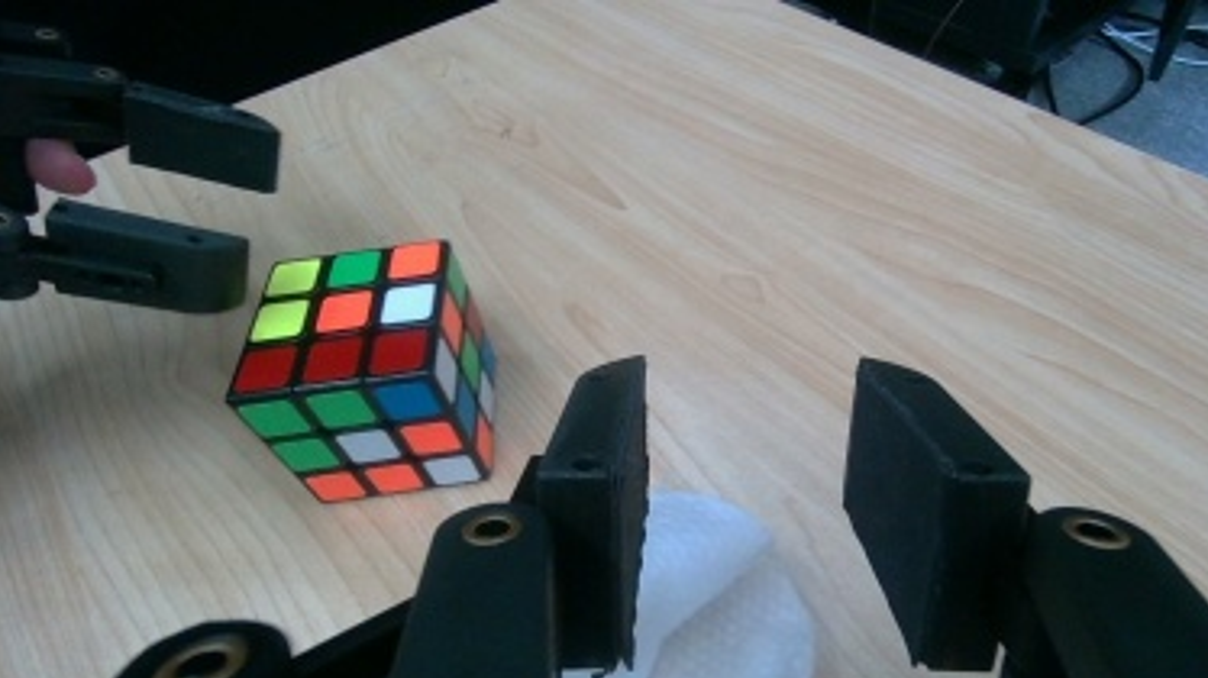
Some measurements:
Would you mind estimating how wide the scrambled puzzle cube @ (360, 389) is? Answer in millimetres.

78

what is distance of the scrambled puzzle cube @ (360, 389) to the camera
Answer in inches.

7.3

